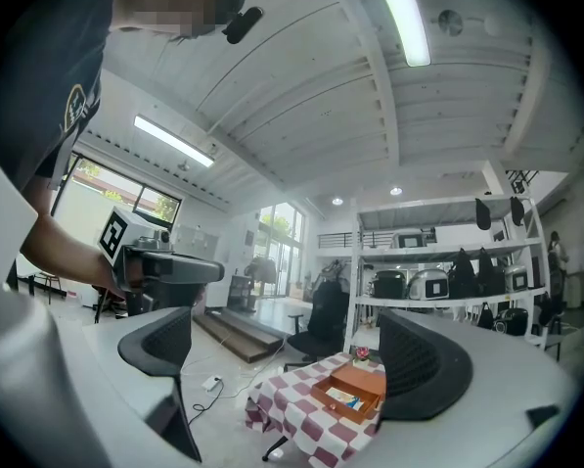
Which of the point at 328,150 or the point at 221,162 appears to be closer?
the point at 328,150

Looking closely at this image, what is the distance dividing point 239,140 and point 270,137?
46.8 cm

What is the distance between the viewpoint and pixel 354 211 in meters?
1.411

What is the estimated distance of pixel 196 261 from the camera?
0.529ft

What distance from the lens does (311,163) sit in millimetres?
2214

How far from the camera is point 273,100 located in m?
1.299

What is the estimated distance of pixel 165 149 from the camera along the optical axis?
1868 millimetres

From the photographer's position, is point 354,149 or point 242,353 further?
point 354,149

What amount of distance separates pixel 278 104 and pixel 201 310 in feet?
12.253

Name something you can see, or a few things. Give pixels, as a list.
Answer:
- container (355, 390)

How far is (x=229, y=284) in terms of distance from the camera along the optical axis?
3.257m

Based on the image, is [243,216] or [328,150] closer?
[328,150]

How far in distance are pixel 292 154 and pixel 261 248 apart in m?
3.580

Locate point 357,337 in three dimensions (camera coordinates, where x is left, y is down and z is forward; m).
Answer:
(-0.610, 0.939, 1.133)

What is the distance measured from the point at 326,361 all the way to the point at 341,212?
645.5 centimetres

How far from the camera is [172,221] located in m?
2.867

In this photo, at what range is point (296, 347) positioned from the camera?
51.58 inches

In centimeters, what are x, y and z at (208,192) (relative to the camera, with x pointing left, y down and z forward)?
(206.7, -105.2, 331.8)
